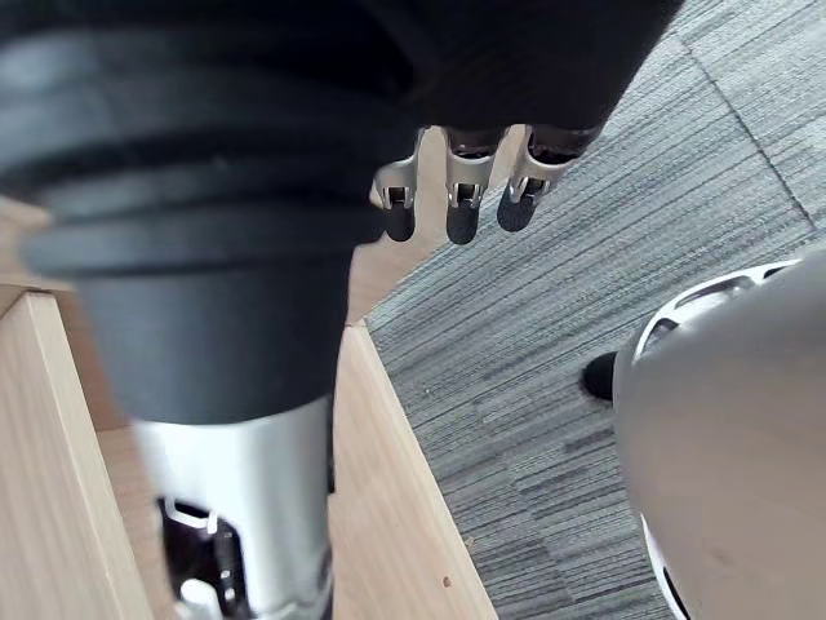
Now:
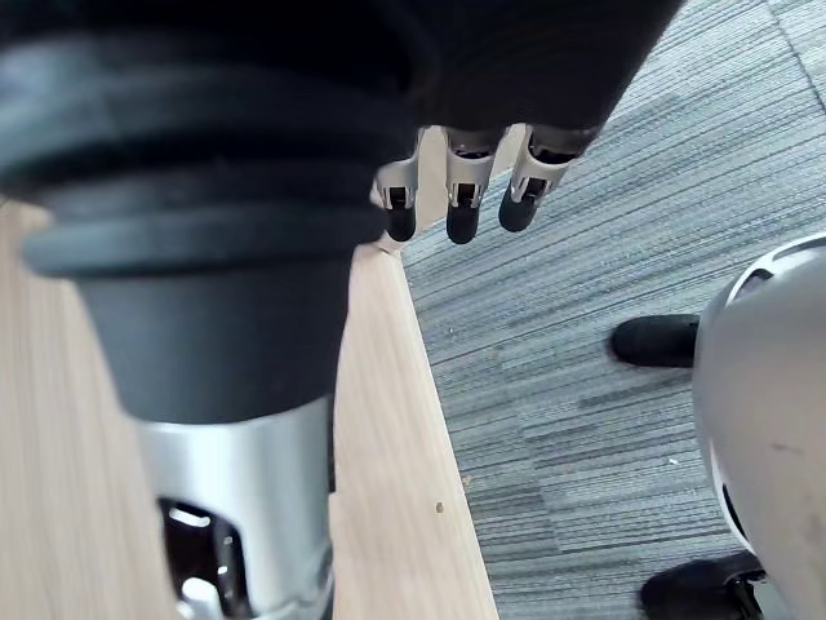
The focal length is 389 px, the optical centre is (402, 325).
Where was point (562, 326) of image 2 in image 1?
[534, 373]
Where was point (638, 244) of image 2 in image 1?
[592, 285]
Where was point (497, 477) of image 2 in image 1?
[498, 534]
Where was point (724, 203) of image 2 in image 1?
[667, 235]
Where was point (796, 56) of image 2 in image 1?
[713, 83]
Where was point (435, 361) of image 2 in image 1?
[416, 423]
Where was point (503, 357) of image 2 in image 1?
[483, 411]
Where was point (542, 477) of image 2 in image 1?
[543, 527]
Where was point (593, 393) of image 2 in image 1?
[576, 436]
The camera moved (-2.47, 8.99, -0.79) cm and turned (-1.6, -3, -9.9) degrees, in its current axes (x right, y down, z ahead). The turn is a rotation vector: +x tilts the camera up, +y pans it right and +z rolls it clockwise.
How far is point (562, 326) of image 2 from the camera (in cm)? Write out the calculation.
In image 1: (534, 373)
Lens distortion: small
Corrected for the turn = (534, 373) rotated by (1.6, 3, 9.9) degrees = (547, 387)
Disparity in y = 387 - 326 = 61 px
Pixels from centre = 387 - 325 = 62 px
Depth = (focal length * move down - pixels from centre * move ahead) / disparity = (389 * 8.99 - 62 * (-0.79)) / 61 = (3497.11 - (-48.98)) / 61 = 3546.09 / 61 = 58.1 cm
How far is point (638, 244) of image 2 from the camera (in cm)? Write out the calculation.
In image 1: (592, 285)
Lens distortion: small
Corrected for the turn = (592, 285) rotated by (1.6, 3, 9.9) degrees = (623, 309)
Disparity in y = 309 - 244 = 65 px
Pixels from centre = 309 - 325 = -16 px
Depth = (focal length * move down - pixels from centre * move ahead) / disparity = (389 * 8.99 - (-16) * (-0.79)) / 65 = (3497.11 - 12.64) / 65 = 3484.47 / 65 = 53.6 cm
